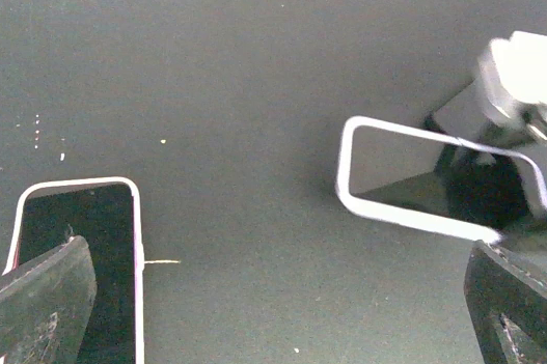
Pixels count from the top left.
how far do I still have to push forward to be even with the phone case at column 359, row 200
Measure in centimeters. 19.6 cm
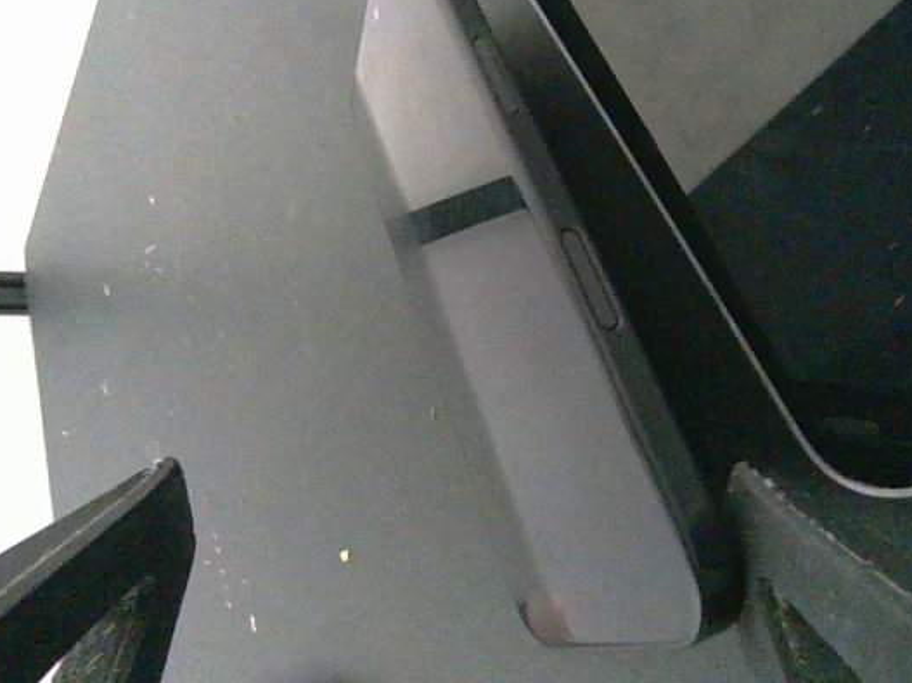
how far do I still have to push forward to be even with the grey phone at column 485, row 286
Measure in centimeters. 4.4 cm
